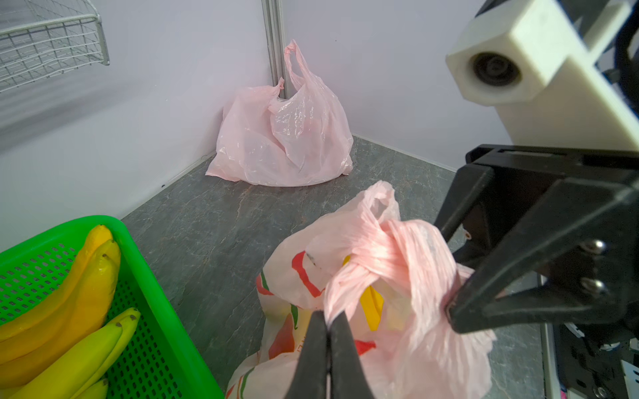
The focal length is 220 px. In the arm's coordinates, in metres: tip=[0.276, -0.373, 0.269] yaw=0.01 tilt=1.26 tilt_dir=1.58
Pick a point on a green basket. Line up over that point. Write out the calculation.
Green basket: at (160, 367)
Going straight down, the gripper lands at: (322, 323)
Offset right in the image ≈ -0.205 m
Offset up in the image ≈ 0.026 m (as if seen from straight overhead; perspective puts the point's pixel below the landing spot)
Image right, in the arm's axes = (cos(yaw), sin(yaw)) = (cos(0.01), sin(0.01)) = (1.000, 0.010)
Image up, in the arm's axes = (-sin(yaw), cos(yaw)) = (-0.010, 1.000)
Move = offset right × image right + offset up × image up = -0.205 × (1.000, 0.010) + 0.026 × (-0.010, 1.000) = (-0.205, 0.024) m
Target = tip + move = (0.276, -0.373) + (-0.205, 0.024) = (0.071, -0.349) m
Length of the move = √((-0.205)² + 0.024²) = 0.206 m
Lined up before moving (within 0.02 m)? 0.206 ≥ 0.02, so no
